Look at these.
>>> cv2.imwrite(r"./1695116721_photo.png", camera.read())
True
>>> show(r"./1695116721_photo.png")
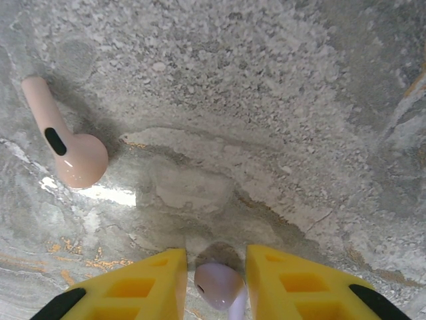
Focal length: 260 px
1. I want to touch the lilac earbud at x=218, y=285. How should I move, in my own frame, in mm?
1 mm to the right, 4 mm down and 8 mm back
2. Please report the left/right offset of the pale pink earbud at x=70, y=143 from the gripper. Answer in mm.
38 mm to the left
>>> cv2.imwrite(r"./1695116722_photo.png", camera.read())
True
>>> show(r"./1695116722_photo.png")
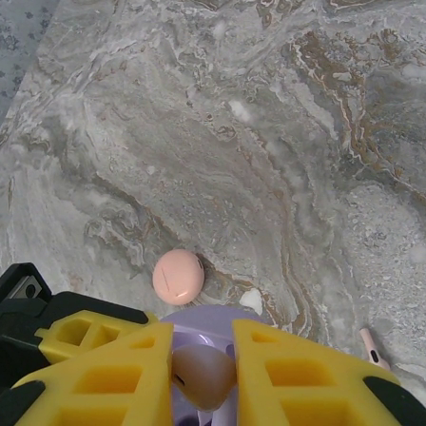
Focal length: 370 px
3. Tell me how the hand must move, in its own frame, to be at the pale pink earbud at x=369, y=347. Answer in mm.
111 mm to the right, 120 mm down and 107 mm forward
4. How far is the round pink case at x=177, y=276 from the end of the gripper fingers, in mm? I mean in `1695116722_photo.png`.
235 mm
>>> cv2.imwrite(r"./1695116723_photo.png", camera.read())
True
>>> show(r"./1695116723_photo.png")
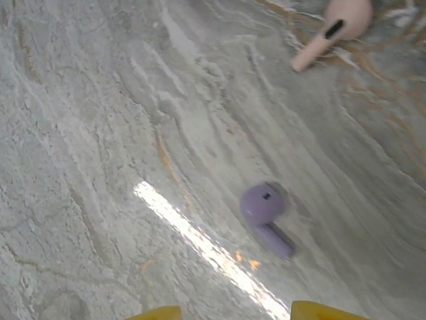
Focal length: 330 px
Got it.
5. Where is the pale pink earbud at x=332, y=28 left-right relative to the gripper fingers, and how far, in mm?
34 mm to the right
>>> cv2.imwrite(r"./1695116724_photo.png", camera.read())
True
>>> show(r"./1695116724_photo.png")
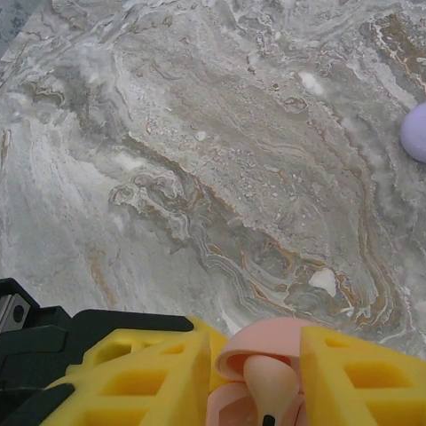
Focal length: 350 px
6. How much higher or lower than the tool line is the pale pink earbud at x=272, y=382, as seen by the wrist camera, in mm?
19 mm down
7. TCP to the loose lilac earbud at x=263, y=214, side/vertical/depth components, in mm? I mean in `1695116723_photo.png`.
12 mm to the right, 8 mm up and 47 mm forward
